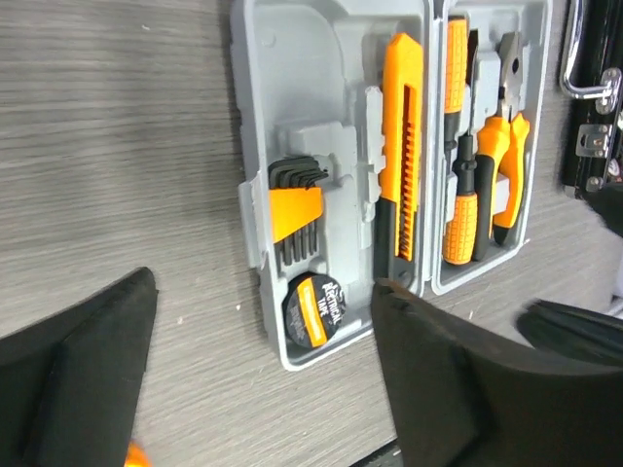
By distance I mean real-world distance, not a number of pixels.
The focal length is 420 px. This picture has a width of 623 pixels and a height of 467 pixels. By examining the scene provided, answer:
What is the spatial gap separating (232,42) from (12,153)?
0.107 m

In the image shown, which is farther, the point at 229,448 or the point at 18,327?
the point at 229,448

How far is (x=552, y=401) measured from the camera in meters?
0.059

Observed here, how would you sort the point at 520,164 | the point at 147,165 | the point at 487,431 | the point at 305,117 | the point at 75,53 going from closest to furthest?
1. the point at 487,431
2. the point at 75,53
3. the point at 147,165
4. the point at 305,117
5. the point at 520,164

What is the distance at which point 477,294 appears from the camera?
399 mm

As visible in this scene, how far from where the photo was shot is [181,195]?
7.81 inches

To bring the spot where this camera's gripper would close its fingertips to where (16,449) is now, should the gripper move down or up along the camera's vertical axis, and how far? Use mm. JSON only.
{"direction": "down", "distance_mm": 17}

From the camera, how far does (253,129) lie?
19.7 cm

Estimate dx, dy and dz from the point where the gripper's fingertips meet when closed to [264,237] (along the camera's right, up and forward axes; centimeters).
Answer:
(-0.6, 1.7, 5.2)

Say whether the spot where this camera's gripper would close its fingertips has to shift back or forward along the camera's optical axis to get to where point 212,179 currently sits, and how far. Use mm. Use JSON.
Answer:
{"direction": "forward", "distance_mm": 58}

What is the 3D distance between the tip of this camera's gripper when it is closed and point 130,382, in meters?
0.053

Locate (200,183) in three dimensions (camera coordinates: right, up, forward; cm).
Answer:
(-5.5, 2.5, 20.3)

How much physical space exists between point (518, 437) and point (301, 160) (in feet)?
0.553

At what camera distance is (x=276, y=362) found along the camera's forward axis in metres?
0.266

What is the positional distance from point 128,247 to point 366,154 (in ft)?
0.448

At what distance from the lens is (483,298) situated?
0.408 m

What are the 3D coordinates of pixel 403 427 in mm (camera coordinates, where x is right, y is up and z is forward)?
(26, -55, 121)

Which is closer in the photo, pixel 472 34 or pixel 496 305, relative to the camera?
pixel 472 34

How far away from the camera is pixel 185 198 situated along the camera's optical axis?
20.0 centimetres

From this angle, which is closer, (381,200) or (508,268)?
(381,200)

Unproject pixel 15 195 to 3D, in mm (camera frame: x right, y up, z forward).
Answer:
(-117, 15, 155)

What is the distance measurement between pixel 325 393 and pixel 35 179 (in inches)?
9.17

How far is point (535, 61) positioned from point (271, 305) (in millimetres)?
262

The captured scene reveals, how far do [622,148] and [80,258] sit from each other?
0.464 m

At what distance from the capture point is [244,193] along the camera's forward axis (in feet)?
0.618

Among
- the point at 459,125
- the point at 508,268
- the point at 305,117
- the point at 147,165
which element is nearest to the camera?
the point at 147,165

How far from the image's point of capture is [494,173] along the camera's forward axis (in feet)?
1.036
